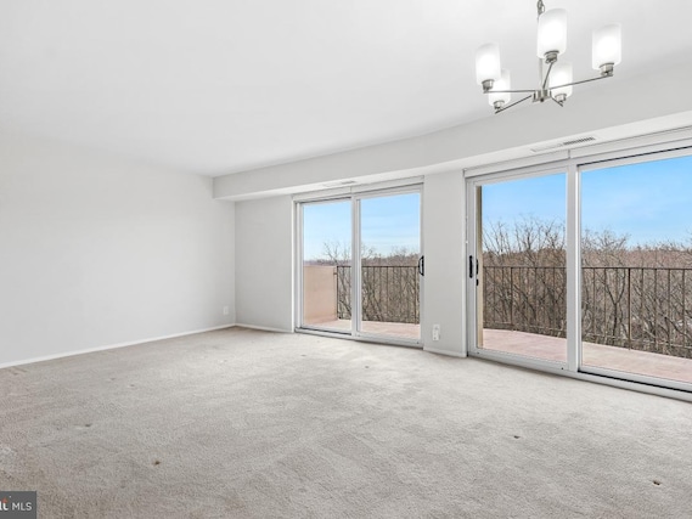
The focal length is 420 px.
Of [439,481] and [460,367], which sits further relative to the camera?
[460,367]

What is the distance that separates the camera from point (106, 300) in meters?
5.17

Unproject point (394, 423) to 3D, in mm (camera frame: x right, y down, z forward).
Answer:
(333, 1123, 2861)

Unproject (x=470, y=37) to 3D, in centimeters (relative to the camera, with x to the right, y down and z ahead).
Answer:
(74, -132, 249)

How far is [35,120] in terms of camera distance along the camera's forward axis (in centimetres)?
393

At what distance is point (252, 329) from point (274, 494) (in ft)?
15.1

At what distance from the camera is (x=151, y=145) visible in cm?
474

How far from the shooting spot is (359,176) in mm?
5080

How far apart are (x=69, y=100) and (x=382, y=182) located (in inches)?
134

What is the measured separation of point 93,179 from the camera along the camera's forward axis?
5.04 m

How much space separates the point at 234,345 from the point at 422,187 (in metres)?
3.10

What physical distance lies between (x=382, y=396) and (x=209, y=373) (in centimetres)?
177

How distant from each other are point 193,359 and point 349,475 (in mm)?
3019

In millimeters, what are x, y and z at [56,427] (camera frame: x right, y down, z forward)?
(-1953, 1133, 2798)

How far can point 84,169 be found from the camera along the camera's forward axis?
496 centimetres

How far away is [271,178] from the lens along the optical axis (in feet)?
19.2

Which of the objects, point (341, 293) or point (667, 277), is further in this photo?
point (341, 293)

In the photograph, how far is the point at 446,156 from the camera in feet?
14.1

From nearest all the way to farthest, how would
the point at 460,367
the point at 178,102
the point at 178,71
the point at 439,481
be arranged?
1. the point at 439,481
2. the point at 178,71
3. the point at 178,102
4. the point at 460,367

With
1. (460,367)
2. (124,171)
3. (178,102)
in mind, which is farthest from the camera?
(124,171)

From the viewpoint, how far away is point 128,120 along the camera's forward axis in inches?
155

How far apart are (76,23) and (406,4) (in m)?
1.81

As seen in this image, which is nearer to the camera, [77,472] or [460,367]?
[77,472]
